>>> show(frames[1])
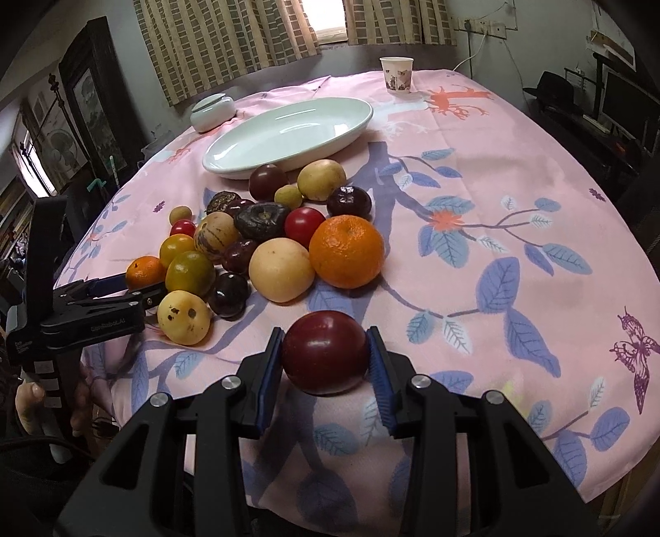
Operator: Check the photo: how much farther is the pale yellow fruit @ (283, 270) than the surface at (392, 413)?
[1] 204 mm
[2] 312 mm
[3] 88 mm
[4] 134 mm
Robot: 3
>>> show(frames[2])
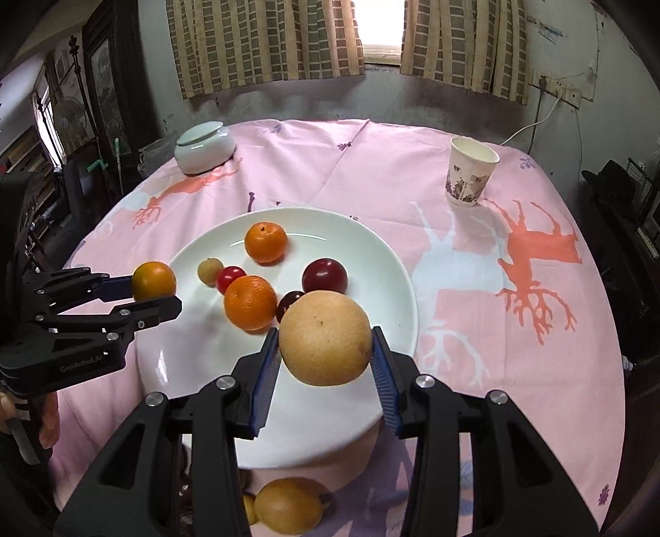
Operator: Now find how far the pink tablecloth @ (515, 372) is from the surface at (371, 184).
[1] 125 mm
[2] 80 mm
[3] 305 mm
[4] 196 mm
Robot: 3
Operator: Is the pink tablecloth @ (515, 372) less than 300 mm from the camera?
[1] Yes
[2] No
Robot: 1
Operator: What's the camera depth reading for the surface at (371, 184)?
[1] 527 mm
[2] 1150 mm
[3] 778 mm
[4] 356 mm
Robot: 4
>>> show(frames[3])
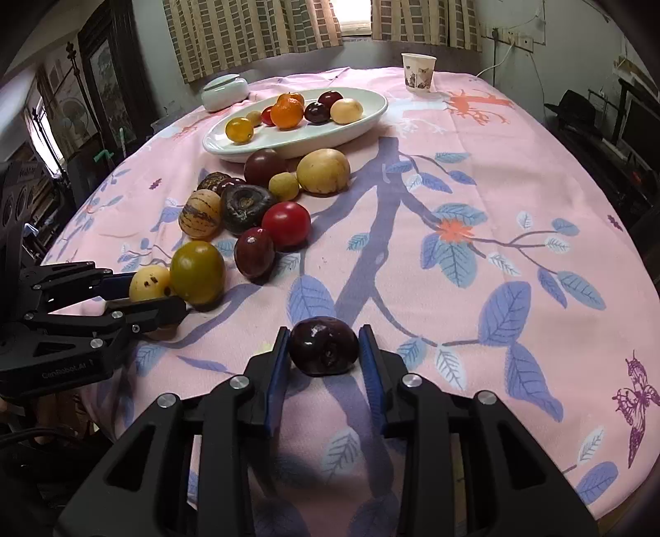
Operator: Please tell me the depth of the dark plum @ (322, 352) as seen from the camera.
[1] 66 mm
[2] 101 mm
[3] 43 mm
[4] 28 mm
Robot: 2
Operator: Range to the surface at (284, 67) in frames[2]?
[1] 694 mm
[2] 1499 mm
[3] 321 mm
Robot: 1
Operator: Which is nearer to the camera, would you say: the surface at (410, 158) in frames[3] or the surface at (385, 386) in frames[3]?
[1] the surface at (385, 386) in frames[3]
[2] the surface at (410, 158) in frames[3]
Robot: 1
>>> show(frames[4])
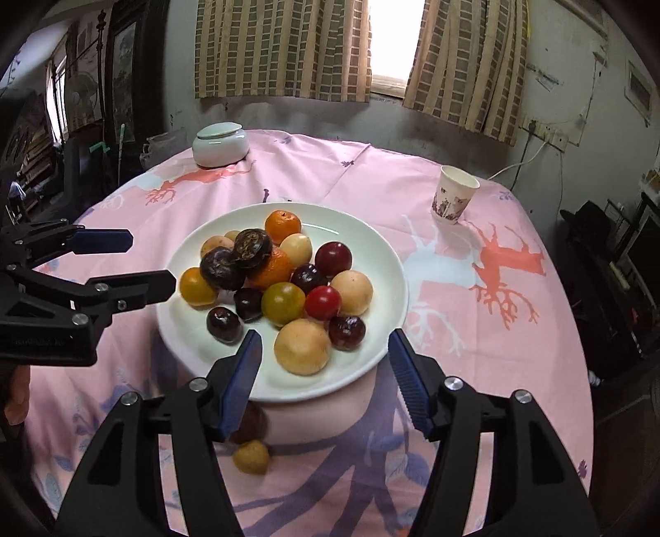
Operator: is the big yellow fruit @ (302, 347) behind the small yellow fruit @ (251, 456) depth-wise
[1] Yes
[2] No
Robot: 1
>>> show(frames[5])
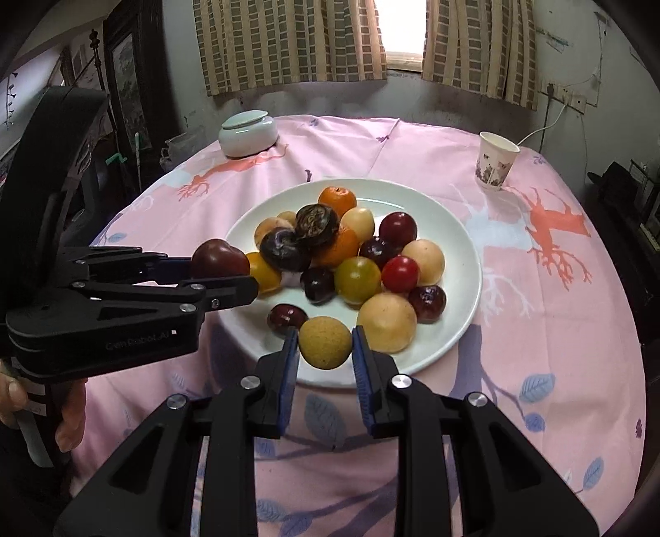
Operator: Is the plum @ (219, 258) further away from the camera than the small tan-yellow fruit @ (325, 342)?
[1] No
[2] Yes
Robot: 2
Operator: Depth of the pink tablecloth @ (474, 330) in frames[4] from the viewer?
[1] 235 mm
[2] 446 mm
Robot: 1
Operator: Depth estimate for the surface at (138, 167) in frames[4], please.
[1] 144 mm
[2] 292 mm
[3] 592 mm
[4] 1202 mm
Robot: 4
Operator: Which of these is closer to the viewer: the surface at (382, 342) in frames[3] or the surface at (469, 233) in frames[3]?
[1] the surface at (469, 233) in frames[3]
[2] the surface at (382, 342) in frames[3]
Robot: 2
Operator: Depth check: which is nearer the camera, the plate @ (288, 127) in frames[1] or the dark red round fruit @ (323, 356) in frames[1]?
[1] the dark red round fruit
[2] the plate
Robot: 1
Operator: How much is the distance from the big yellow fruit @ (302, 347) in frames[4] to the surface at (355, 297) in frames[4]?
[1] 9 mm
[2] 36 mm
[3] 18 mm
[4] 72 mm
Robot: 4
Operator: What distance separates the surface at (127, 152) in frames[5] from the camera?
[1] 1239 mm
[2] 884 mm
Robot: 1
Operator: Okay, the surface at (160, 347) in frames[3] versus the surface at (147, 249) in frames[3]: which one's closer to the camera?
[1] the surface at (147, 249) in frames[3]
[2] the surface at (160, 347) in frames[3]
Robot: 2
